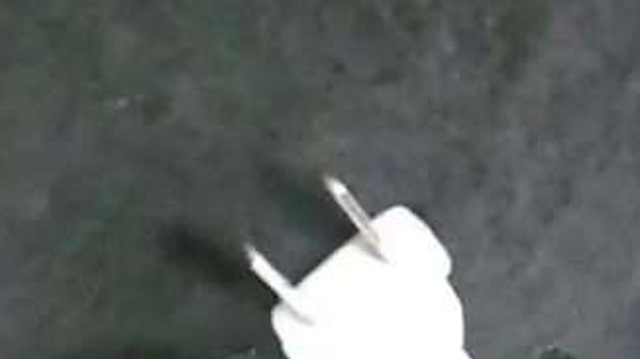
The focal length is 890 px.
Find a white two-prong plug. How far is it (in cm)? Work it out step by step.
Position in the image: (364, 310)
Edges: (286, 357), (454, 294)
Apparent size = sqrt((454 - 286)^2 + (357 - 294)^2) = 179 px
Actual size ≈ 2.5 cm
Depth = focal length * actual size / apparent size = 890 * 2.5 / 179 = 12.4 cm
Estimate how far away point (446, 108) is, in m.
0.118
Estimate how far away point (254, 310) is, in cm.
12.5
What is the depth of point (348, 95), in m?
0.113
